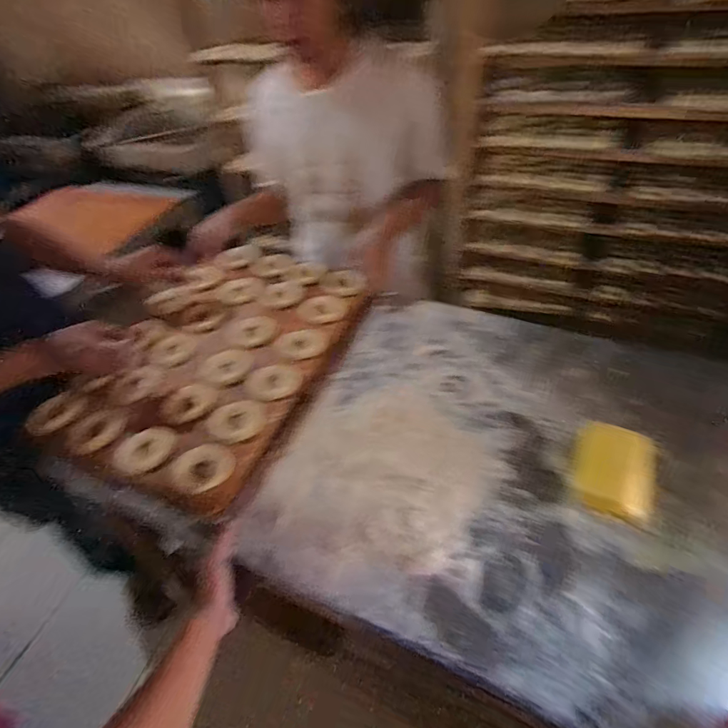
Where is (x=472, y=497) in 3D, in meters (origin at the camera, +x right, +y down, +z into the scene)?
(0.161, 0.197, 0.654)

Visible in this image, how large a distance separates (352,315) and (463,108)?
3.149 feet

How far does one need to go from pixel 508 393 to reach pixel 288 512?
1.399 ft

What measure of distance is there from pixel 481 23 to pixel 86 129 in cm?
136.9

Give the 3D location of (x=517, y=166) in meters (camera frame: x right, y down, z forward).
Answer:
(0.551, -0.707, 1.579)

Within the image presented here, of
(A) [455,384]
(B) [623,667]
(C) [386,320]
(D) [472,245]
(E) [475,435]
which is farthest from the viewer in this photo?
(D) [472,245]

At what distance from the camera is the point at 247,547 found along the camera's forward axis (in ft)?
2.035

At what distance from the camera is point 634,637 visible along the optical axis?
0.513m

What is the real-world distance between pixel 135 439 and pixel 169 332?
29.3 cm

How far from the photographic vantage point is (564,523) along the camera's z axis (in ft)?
2.022

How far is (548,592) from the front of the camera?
1.872ft

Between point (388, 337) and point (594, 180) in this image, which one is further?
point (594, 180)

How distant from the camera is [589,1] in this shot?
1.206 metres

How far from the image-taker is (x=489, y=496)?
653mm

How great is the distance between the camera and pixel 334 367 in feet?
2.758

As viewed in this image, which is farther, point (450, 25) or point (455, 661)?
point (450, 25)

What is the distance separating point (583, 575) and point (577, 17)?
1.455 meters

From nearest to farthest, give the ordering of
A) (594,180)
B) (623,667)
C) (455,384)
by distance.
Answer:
(623,667) < (455,384) < (594,180)

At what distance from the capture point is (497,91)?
1444 millimetres

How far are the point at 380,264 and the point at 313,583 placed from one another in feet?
2.592

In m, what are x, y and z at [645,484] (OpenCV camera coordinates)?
(0.405, 0.174, 0.634)

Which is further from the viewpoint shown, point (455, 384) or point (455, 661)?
point (455, 384)

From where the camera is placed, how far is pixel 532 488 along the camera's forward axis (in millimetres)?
654
